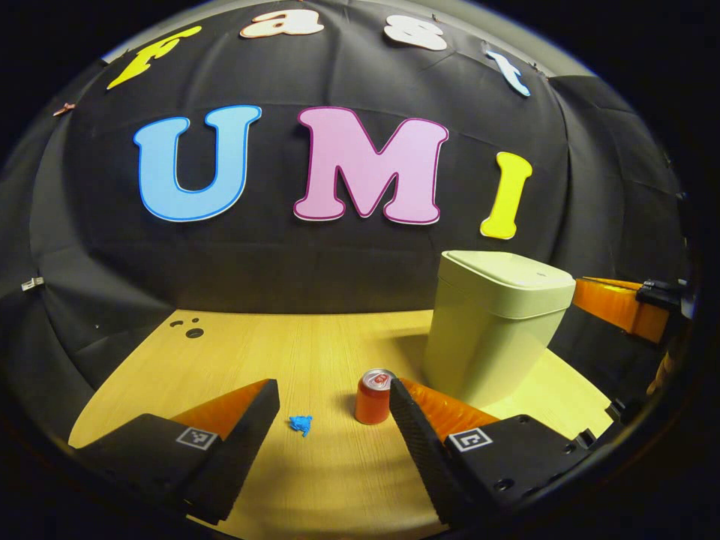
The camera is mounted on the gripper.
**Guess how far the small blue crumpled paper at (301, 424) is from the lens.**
Estimated at 11.8 inches.

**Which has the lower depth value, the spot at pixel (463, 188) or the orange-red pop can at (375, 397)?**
The orange-red pop can at (375, 397) is closer.

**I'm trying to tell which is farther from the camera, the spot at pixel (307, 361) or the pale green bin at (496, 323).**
the spot at pixel (307, 361)

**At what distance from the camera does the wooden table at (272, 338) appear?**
The camera is 21.7 inches from the wooden table at (272, 338).

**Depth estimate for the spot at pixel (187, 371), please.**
It's roughly 14.7 inches from the lens.

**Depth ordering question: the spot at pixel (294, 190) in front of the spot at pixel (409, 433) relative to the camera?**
no

